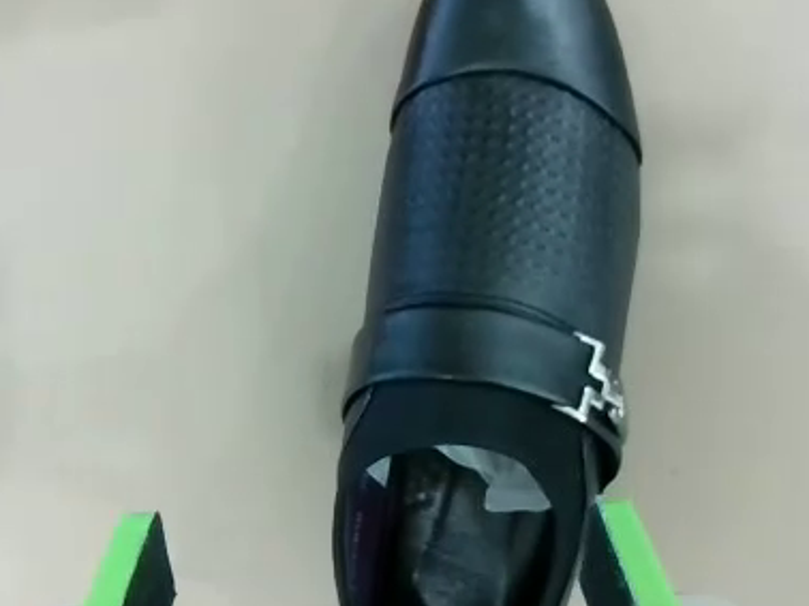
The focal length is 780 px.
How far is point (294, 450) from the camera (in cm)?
30.8
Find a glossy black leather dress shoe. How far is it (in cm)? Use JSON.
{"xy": [482, 405], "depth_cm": 20.3}
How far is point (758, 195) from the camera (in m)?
0.258
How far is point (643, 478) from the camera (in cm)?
28.1
